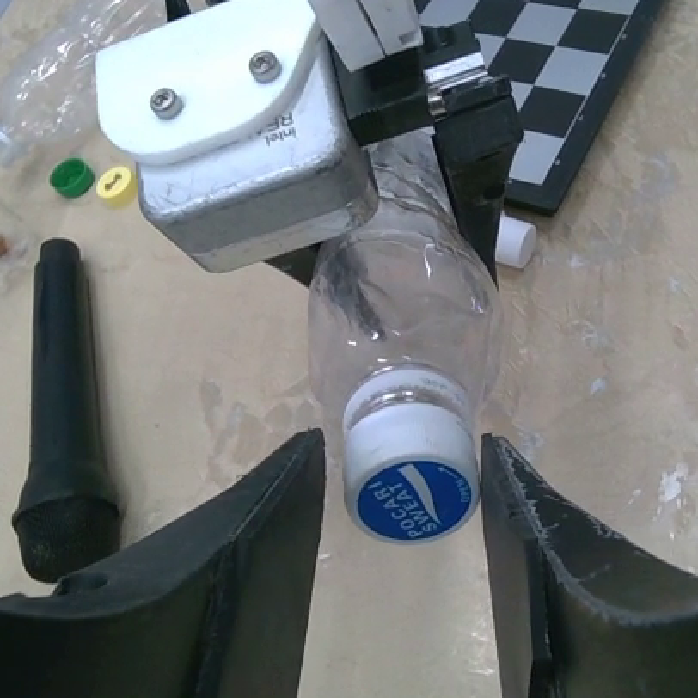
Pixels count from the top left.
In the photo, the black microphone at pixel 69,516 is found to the left of the gripper.
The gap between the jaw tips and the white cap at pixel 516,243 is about 0.235 m.
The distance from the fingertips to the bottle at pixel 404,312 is 0.039 m.
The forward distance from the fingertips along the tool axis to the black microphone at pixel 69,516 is 0.078 m.
